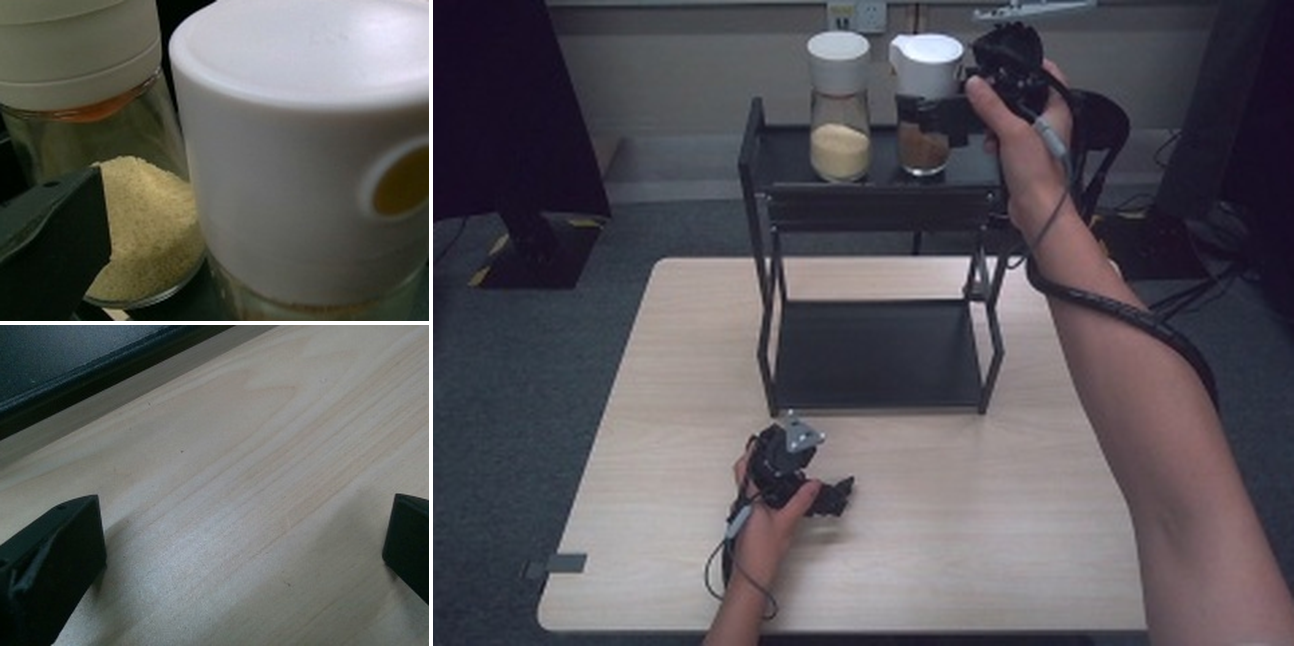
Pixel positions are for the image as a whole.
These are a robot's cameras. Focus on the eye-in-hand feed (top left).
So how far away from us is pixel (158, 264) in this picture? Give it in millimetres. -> 175 millimetres
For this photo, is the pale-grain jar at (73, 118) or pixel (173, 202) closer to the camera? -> the pale-grain jar at (73, 118)
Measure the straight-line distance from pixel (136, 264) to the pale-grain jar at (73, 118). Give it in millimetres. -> 65 millimetres
